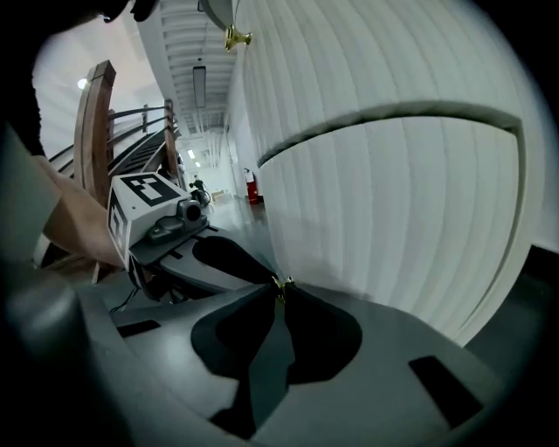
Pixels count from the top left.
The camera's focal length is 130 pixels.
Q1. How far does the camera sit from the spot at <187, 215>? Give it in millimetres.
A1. 138 millimetres, roughly.

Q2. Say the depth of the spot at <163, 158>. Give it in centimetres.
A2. Its depth is about 169.3 centimetres.

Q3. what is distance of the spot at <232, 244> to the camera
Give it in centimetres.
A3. It's about 15.2 centimetres away.

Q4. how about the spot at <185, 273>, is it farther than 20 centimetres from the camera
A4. no

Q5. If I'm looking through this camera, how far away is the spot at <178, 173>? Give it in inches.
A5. Roughly 80.2 inches.

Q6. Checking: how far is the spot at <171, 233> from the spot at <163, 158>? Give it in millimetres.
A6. Somewhere around 2686 millimetres.

